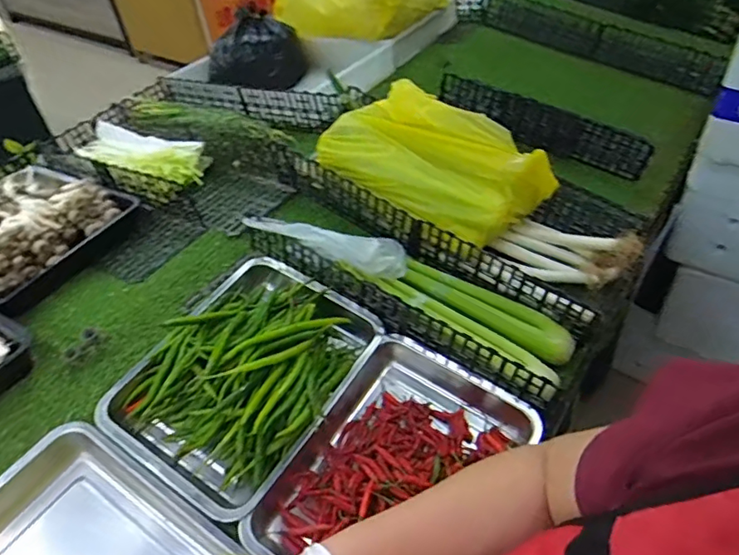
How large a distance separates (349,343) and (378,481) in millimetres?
253

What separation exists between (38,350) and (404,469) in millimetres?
635

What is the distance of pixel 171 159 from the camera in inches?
49.04

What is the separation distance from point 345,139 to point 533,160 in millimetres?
373

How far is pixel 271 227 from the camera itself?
952mm

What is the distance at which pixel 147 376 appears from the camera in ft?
2.800

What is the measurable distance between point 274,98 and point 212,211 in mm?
399

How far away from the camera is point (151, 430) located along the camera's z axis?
2.674ft

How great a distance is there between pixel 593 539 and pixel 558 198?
102.0 centimetres

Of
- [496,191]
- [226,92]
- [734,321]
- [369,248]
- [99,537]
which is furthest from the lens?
[226,92]

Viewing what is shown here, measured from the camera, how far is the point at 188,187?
4.070 ft

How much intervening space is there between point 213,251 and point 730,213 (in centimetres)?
111.3

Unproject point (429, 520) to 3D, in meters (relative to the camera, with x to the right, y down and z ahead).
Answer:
(0.045, 0.183, 0.403)

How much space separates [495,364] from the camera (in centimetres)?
84.6

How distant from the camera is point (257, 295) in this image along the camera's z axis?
976 mm

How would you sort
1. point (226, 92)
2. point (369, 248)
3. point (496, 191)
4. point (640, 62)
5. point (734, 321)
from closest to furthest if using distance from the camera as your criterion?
point (369, 248), point (496, 191), point (734, 321), point (226, 92), point (640, 62)

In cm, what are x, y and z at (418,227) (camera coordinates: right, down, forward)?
(9.3, -9.7, 102.9)

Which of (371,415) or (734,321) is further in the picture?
(734,321)

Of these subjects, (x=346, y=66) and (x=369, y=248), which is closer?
(x=369, y=248)

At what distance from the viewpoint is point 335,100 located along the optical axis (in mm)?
1256

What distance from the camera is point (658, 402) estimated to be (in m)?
0.352

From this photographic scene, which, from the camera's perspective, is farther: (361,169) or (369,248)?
(361,169)

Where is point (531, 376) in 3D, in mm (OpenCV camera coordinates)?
(245, 151, 812)
